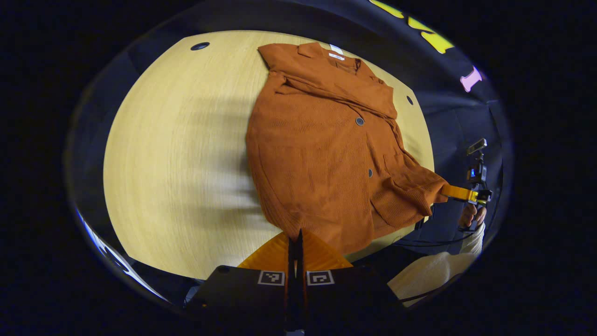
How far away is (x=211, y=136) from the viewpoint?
0.210 metres

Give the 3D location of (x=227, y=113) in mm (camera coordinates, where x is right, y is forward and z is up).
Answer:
(-120, 219, 114)

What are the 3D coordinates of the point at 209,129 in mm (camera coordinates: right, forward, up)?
(-146, 208, 79)

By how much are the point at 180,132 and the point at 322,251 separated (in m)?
0.278

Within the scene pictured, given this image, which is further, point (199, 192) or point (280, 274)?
point (199, 192)

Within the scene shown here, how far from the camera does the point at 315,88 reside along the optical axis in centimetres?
27.0

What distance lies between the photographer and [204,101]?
0.205 m

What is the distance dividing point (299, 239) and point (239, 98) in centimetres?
26.5

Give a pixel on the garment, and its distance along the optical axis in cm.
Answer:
(326,158), 27.6 cm

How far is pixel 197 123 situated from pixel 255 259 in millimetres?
244

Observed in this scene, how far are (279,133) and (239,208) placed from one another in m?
0.155

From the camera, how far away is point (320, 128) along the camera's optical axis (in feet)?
0.901

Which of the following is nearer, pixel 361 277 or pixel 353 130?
pixel 361 277

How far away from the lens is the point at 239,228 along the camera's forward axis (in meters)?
0.216

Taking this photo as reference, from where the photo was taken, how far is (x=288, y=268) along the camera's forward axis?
0.250 feet

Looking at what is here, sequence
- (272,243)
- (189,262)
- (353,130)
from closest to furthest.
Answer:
(272,243) < (189,262) < (353,130)

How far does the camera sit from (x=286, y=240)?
4.49 inches

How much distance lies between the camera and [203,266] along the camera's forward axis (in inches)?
7.19

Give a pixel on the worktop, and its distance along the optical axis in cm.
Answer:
(186, 163), 19.3 cm
